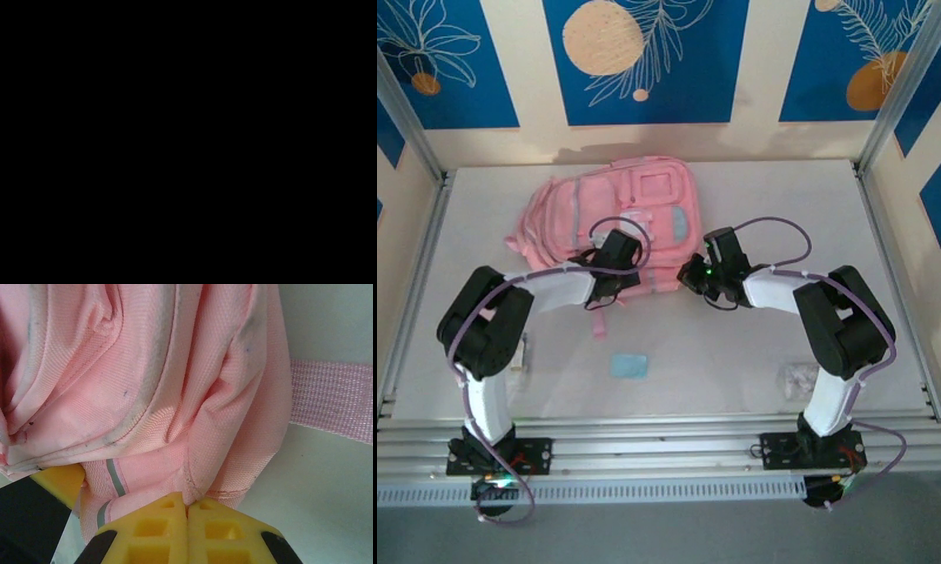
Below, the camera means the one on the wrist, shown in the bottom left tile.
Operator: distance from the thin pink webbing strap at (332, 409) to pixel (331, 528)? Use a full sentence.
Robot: The distance of the thin pink webbing strap at (332, 409) from pixel (331, 528) is about 4.6 centimeters.
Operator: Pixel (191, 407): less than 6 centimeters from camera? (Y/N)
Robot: N
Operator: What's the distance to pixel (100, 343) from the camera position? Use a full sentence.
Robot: The estimated depth of pixel (100, 343) from the camera is 8.5 centimeters.
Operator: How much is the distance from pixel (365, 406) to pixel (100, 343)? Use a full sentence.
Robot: Taking depth into account, pixel (365, 406) and pixel (100, 343) are 9.5 centimeters apart.
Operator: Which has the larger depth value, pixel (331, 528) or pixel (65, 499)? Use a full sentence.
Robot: In terms of distance to the camera, between pixel (331, 528) and pixel (65, 499) the larger belongs to pixel (65, 499).
